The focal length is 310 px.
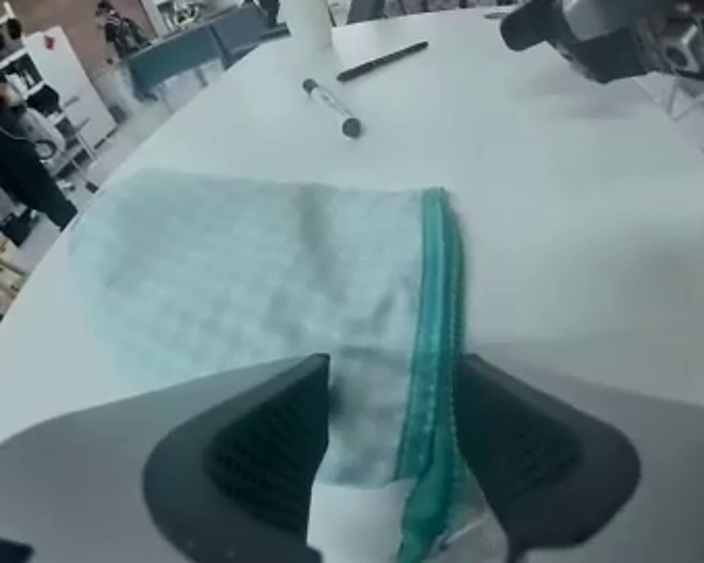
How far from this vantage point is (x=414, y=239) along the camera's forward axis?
6.43 inches

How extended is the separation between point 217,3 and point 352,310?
279.7 cm

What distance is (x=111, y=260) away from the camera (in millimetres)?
239

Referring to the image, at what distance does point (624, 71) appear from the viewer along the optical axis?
140mm

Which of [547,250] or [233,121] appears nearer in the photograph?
[547,250]

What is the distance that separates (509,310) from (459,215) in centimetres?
6.4

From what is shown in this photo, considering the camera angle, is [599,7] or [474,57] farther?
[474,57]

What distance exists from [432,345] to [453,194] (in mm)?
97

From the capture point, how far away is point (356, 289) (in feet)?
0.52

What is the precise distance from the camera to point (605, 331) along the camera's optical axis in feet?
0.37

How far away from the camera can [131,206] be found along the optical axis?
0.28 meters

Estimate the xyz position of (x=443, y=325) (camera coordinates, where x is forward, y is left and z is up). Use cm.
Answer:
(13.2, -3.8, -1.9)

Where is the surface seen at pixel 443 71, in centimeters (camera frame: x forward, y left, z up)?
(27.7, -9.6, 22.3)

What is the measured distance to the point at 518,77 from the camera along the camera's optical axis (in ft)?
0.78

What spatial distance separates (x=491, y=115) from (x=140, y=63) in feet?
8.16

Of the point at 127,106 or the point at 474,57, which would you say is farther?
the point at 127,106

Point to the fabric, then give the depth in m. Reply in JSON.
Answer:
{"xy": [372, 406], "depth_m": 0.127}

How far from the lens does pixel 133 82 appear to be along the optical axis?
174.4cm
